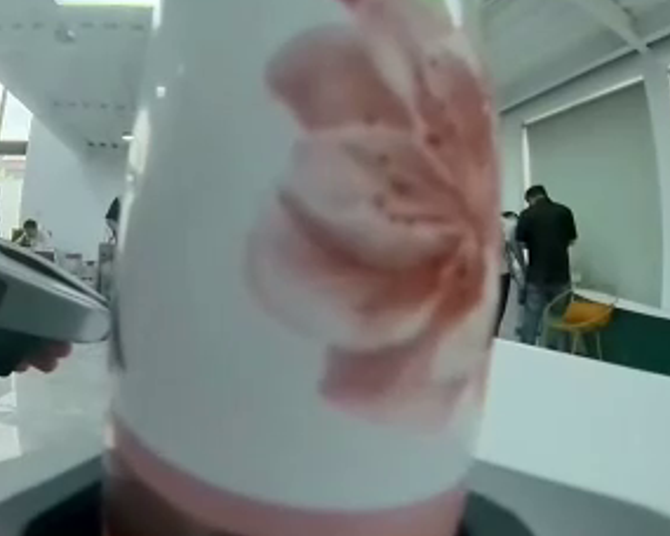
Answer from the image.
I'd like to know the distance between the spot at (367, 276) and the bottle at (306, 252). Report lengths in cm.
1.9
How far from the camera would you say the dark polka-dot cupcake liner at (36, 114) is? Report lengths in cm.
Not found
